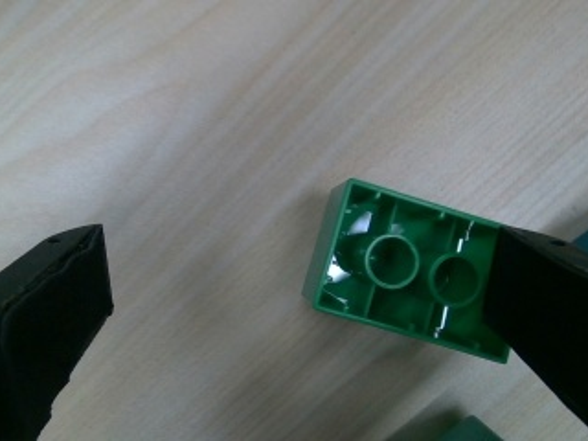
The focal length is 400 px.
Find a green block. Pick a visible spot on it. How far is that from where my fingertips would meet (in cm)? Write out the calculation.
Where the fingertips would meet: pixel (294, 247), depth ~ 11.4 cm
Green block: pixel (403, 256), depth ~ 9.8 cm
Ahead = object depth - fingertip depth = 9.8 - 11.4 = -1.6 cm
Right of the fingertips ~ 2.6 cm
Down from the fingertips ~ 0.1 cm
Straight-line distance = sqrt(ahead**2 + right**2 + down**2) = sqrt((-1.6)**2 + 2.6**2 + 0.1**2) = 3.1 cm
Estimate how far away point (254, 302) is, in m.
0.119
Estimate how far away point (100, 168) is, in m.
0.124
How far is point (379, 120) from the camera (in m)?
0.120
